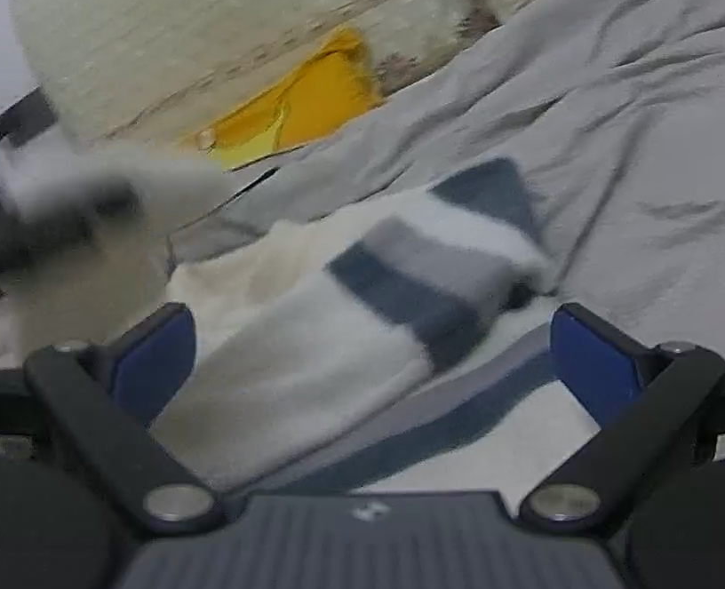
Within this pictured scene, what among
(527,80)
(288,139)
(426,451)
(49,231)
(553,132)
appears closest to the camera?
(49,231)

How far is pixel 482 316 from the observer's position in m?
0.378

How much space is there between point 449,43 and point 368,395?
0.893 meters

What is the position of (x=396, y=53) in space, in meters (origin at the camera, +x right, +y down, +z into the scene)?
(0.061, -0.427, 1.117)

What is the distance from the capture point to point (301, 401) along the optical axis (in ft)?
1.305

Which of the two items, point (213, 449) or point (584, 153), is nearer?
point (213, 449)

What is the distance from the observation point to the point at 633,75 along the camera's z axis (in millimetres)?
573

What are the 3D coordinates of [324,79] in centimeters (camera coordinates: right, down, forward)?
(-6.0, -33.4, 98.9)

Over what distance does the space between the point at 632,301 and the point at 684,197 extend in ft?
0.318

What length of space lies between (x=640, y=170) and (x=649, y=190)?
34 mm

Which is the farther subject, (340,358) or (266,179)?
(266,179)

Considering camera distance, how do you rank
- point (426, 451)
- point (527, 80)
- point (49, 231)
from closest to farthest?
point (49, 231)
point (426, 451)
point (527, 80)

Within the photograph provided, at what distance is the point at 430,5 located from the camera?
3.526ft

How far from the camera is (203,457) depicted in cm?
40.0

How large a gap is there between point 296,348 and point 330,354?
0.035 metres

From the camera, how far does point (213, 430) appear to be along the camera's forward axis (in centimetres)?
40.9

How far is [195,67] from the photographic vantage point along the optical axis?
1143mm

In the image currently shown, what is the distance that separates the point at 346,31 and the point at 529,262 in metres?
0.833

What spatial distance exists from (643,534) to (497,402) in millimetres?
282

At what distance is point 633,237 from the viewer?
405 millimetres

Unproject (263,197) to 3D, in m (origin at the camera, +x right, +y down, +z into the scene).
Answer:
(-0.115, -0.110, 0.751)

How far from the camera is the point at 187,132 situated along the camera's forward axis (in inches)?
46.88
